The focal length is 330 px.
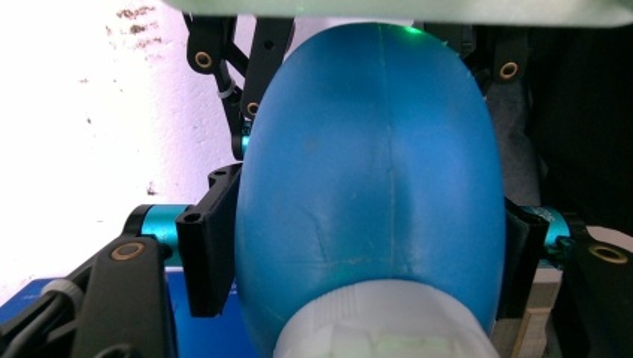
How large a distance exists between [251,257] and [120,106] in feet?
0.852

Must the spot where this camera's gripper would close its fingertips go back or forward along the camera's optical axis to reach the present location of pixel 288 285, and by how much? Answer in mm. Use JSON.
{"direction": "back", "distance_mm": 55}

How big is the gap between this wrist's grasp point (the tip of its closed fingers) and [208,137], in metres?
0.199

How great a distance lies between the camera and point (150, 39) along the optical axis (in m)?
0.248

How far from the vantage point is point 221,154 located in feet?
0.933

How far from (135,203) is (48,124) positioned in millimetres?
92

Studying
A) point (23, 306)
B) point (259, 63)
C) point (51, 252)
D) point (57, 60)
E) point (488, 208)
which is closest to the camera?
point (488, 208)

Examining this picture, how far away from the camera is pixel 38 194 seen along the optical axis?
28.3 centimetres

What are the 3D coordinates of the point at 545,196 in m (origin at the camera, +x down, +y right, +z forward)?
(0.020, 0.264, 0.371)

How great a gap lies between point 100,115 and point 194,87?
8.2 centimetres

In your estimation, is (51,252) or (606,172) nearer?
(606,172)

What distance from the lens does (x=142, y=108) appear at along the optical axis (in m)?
0.265

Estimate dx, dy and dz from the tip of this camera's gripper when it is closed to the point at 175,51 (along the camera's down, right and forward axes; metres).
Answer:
(-0.107, -0.120, 0.139)

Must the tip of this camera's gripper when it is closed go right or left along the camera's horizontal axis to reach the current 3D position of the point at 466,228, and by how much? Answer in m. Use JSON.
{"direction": "right", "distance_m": 0.017}

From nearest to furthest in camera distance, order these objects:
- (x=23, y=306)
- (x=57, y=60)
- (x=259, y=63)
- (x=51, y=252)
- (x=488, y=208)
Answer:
(x=488, y=208) → (x=259, y=63) → (x=57, y=60) → (x=23, y=306) → (x=51, y=252)

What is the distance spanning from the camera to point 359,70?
0.192 feet

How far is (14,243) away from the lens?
29.7cm

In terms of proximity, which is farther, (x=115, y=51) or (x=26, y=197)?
(x=26, y=197)

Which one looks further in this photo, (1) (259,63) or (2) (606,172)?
(2) (606,172)

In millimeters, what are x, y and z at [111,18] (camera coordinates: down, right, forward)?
(-121, -154, 241)

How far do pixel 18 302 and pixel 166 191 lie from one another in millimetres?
159

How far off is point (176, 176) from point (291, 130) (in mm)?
258

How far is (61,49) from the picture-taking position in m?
0.246

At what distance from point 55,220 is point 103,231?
0.041 metres

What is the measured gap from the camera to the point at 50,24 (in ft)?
0.785

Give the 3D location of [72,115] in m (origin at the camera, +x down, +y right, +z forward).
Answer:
(-0.052, -0.200, 0.263)

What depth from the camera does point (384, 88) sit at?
57 mm
